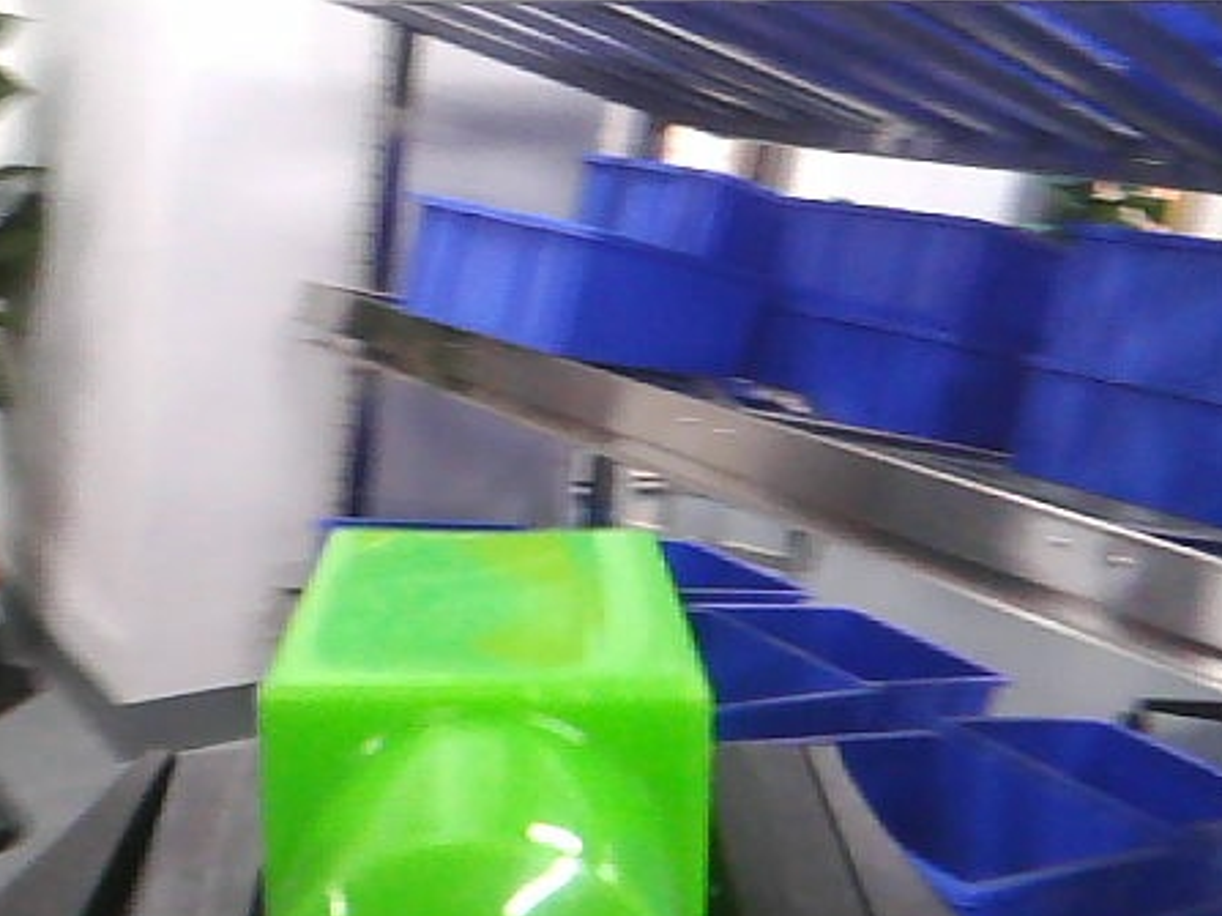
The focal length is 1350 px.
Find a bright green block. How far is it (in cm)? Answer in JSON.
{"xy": [482, 682], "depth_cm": 8.5}
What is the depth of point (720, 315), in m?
1.994
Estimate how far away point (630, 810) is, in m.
0.082
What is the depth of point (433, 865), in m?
0.076
